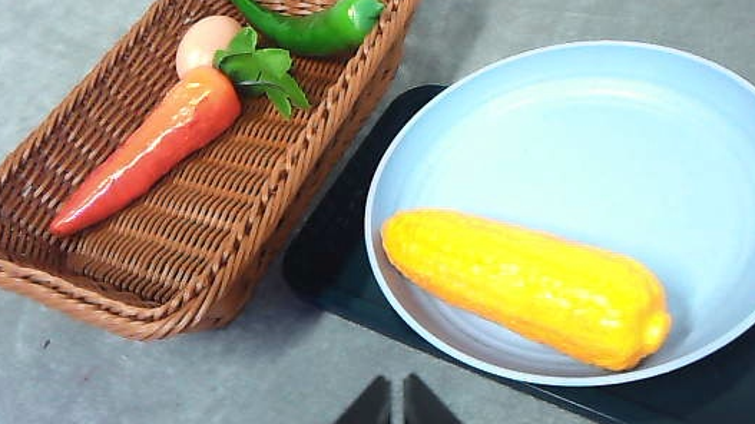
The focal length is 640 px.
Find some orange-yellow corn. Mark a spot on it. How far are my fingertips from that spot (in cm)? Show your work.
Where the fingertips would meet: pixel (399, 393), depth ≈ 12.3 cm
Orange-yellow corn: pixel (526, 284), depth ≈ 25.9 cm
Forward = object depth − fingertip depth = 25.9 − 12.3 = 13.6 cm
Right of the fingertips ≈ 5.2 cm
Down from the fingertips ≈ -1.1 cm
Straight-line distance = √(forward² + right² + down²) = √(13.6² + 5.2² + (-1.1)²) = 14.6 cm
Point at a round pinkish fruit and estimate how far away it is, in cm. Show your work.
Position in the image: (207, 40)
Edge pixels: (176, 72), (228, 16)
Apparent size = √((228 − 176)² + (72 − 16)²) = 76 px
True size ≈ 5.2 cm
Depth = focal length × true size ÷ apparent size = 640 × 5.2 ÷ 76 = 43.8 cm
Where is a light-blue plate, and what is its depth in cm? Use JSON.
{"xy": [613, 128], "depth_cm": 34.0}
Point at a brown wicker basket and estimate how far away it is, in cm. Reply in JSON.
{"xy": [53, 249], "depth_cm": 38.4}
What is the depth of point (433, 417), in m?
0.100
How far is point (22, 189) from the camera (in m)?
0.374
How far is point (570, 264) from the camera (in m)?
0.255
